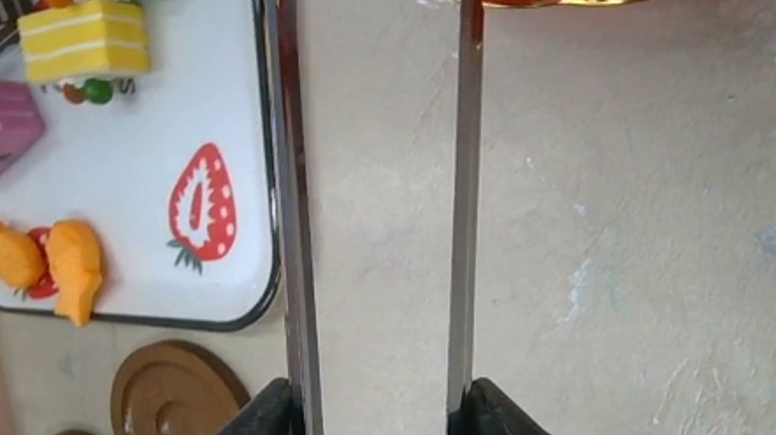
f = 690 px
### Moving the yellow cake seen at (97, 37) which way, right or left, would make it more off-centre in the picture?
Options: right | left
left

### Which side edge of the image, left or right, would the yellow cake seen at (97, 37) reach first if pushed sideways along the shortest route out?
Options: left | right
left

